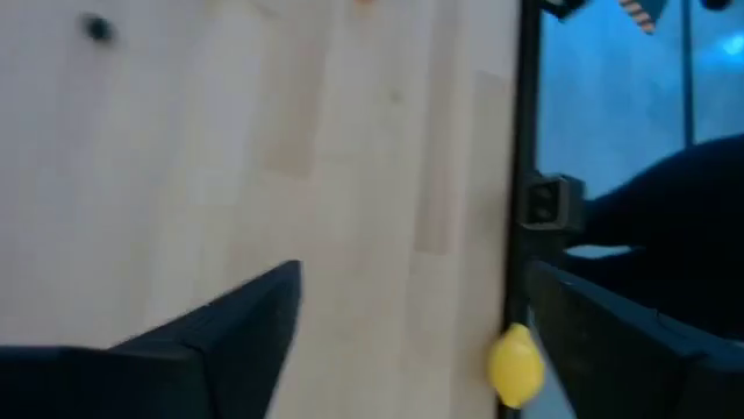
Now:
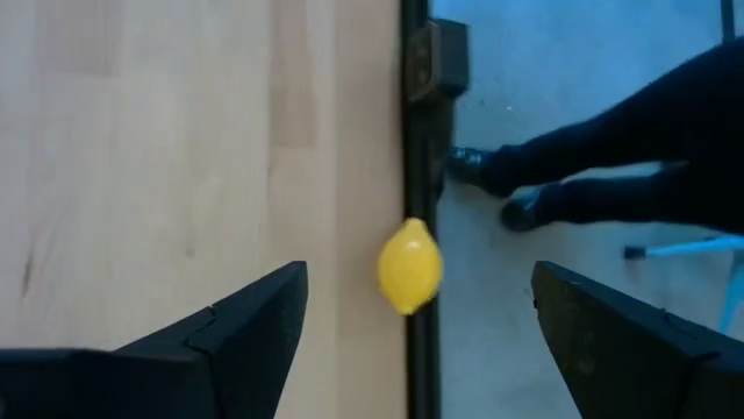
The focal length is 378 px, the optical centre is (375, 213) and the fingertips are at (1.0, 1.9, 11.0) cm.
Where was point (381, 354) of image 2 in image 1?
out of view
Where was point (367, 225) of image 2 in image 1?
[477, 323]
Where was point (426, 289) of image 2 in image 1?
[531, 388]
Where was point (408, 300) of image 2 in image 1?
[515, 396]
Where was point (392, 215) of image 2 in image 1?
[496, 317]
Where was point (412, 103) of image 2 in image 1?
[525, 229]
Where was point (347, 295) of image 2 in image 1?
[456, 381]
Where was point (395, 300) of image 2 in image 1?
[504, 394]
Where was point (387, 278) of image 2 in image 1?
[498, 373]
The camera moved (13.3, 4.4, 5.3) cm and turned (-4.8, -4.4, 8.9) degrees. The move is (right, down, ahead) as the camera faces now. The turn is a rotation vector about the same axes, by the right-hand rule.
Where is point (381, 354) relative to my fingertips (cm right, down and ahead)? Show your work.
In image 1: out of view, so can't triangulate
Estimated depth ≈ 27.0 cm
Right of the camera = (x − centre x) × depth ÷ focal length = (381 − 375) × 27.0 ÷ 378 = 0.4 cm
Down from the camera = (y − centre y) × depth ÷ focal length = (354 − 213) × 27.0 ÷ 378 = 10.1 cm
Offset = (right, down, depth) − fingertips = (0.4, 10.1, 27.0) − (1.0, 1.9, 11.0) = (-0.6, 8.2, 16.0) cm
If I closed now, would that point be between the fingertips? no
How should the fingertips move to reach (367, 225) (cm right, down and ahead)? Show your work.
In image 1: (477, 323)
Lens distortion: small
Corrected for the turn = (477, 323) rotated by (4.8, 4.4, -8.9) degrees = (520, 273)
Disparity in x = 520 − 367 = 153 px
Pixels from centre = 520 − 375 = 145 px
Depth = (focal length × move right − pixels from centre × move ahead) ÷ disparity = (378 × 13.3 − 145 × 5.3) ÷ 153 = (5027.4 − 768.5) ÷ 153 = 4258.9 ÷ 153 = 27.8 cm
Right of the camera = (x − centre x) × depth ÷ focal length = (367 − 375) × 27.8 ÷ 378 = -0.6 cm
Down from the camera = (y − centre y) × depth ÷ focal length = (225 − 213) × 27.8 ÷ 378 = 0.9 cm
Offset = (right, down, depth) − fingertips = (-0.6, 0.9, 27.8) − (1.0, 1.9, 11.0) = (-1.6, -1.0, 16.8) cm
If I closed now, would that point be between the fingertips? no
